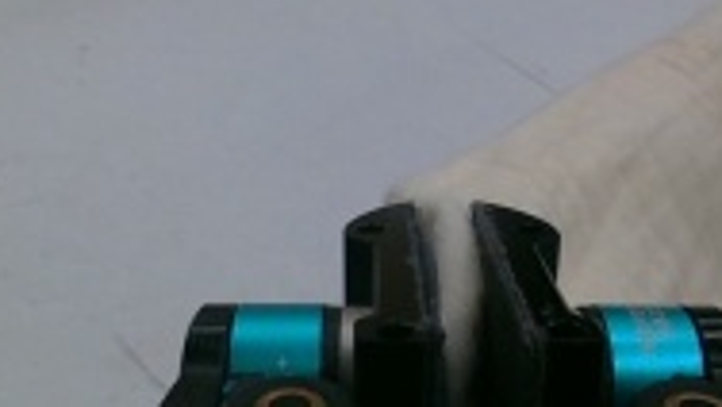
point (512, 324) or point (232, 124) farther away:
point (232, 124)
point (677, 397) depth estimate:
7.2 cm
point (205, 1) farther than point (301, 163) by:
5.6 cm
point (251, 117) depth from viewpoint:
23.0 cm
